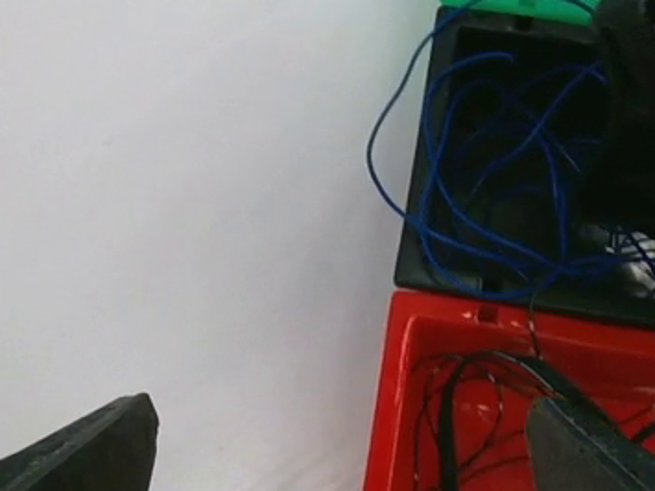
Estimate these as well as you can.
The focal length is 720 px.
The camera sees pixel <519, 346> at a depth of 26.2 centimeters.
Pixel <486, 464> appears at a camera distance of 30.4 centimeters.
The camera is separated from pixel <357, 35> by 39.2 centimeters.
The estimated depth of pixel <93, 320> from the camera is 34.5 centimeters.
Seen from the camera, pixel <362, 47> lies at a depth of 38.9 centimeters.
The segment joining pixel <519, 346> and pixel <486, 464> has a length of 7.2 centimeters.
